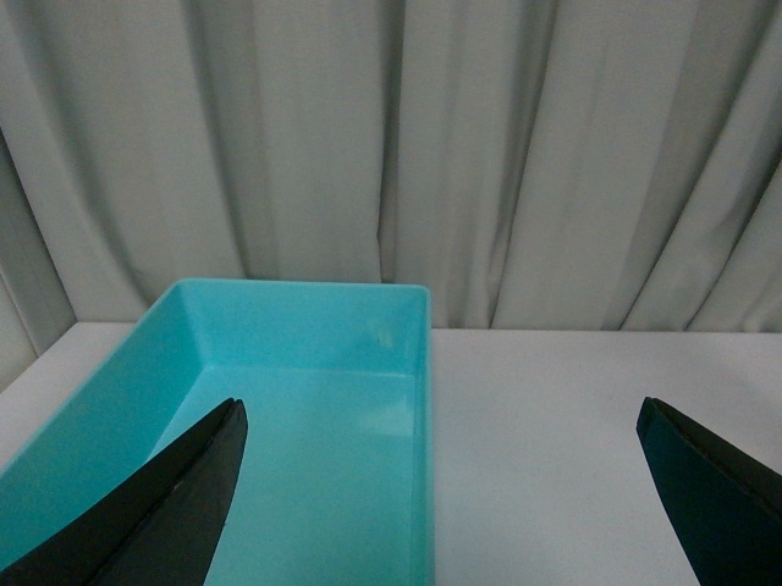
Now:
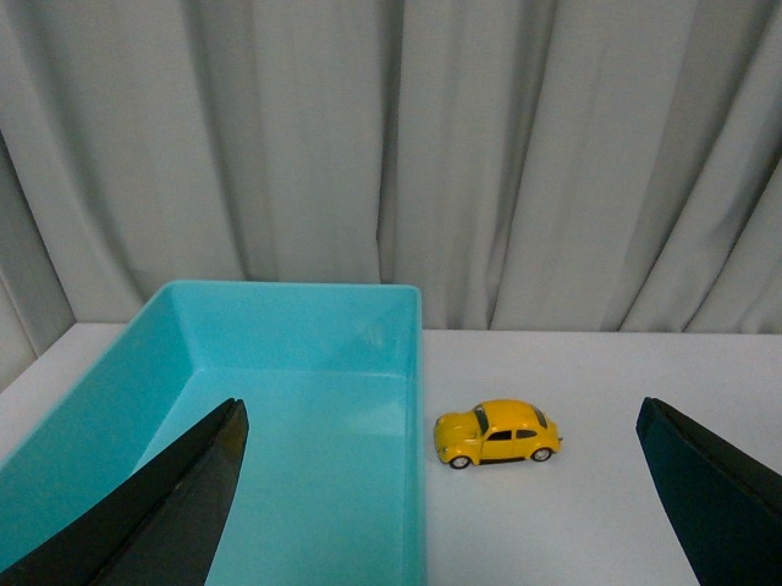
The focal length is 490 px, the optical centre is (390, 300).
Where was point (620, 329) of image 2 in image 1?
[621, 328]
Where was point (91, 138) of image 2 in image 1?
[93, 137]
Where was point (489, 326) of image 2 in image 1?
[490, 325]
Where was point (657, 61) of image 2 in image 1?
[661, 61]
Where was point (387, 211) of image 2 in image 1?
[390, 210]
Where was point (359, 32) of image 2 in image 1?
[364, 31]
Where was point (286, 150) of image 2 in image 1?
[290, 149]
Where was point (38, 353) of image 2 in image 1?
[39, 352]
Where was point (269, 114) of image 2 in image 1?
[273, 113]
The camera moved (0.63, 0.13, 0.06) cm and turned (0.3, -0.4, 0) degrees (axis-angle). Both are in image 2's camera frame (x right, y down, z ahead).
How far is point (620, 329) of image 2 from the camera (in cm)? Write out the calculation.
Same point in image 1: (621, 328)
Lens distortion: small
Corrected for the turn = (621, 328) rotated by (-0.3, 0.4, 0) degrees = (625, 331)
Shift in x = 625 - 620 = 5 px, too small to triangulate
Depth by eye ≈ 57.5 cm
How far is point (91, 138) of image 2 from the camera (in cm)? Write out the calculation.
Same point in image 1: (93, 137)
Lens distortion: small
Corrected for the turn = (93, 137) rotated by (-0.3, 0.4, 0) degrees = (98, 141)
Shift in x = 98 - 91 = 7 px, too small to triangulate
Depth by eye ≈ 45.7 cm
